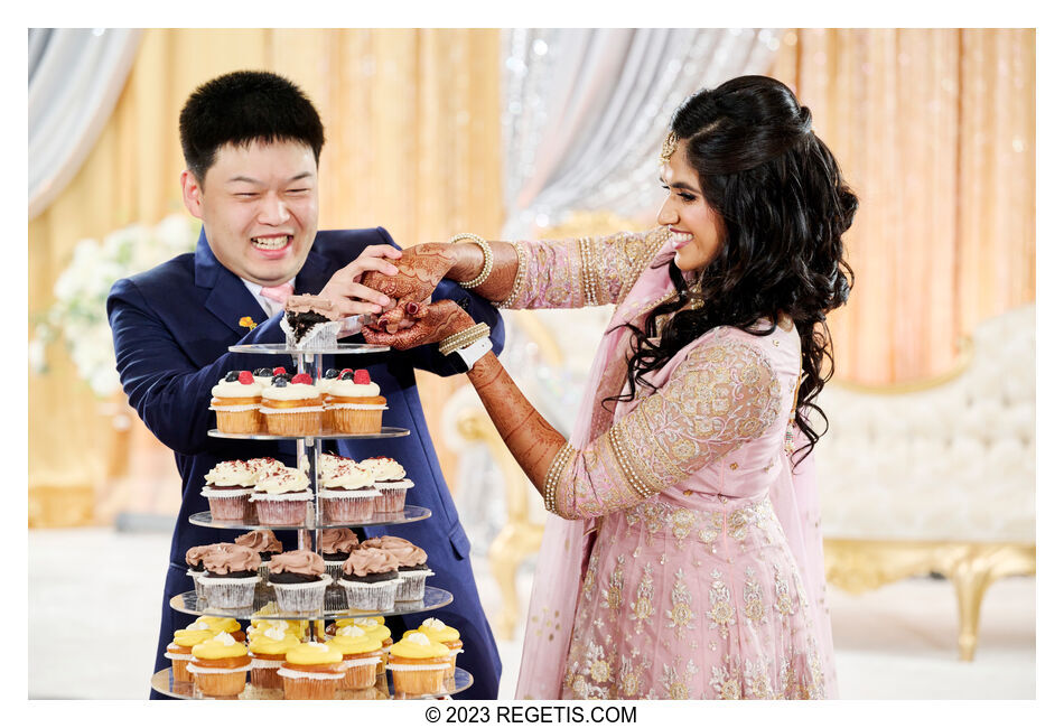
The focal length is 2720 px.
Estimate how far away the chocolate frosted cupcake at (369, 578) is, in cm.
300.4
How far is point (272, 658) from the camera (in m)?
3.047
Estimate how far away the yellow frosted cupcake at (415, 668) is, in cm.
304.2
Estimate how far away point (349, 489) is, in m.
3.009
